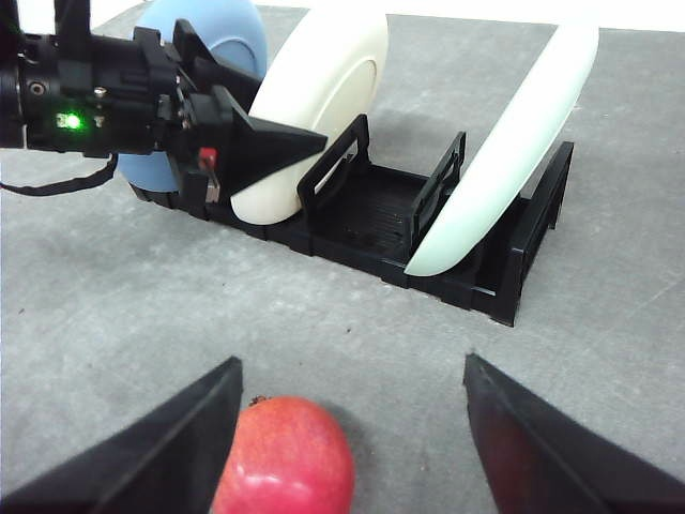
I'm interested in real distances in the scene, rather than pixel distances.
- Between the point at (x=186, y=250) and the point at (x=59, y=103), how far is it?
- Approximately 7.9 inches.
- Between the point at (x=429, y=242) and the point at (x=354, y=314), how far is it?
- Approximately 4.9 inches.
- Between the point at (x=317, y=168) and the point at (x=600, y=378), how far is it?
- Approximately 9.7 inches.
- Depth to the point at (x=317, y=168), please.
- Approximately 14.9 inches.
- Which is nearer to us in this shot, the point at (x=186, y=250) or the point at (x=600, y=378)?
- The point at (x=600, y=378).
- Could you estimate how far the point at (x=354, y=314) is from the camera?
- Approximately 14.7 inches.
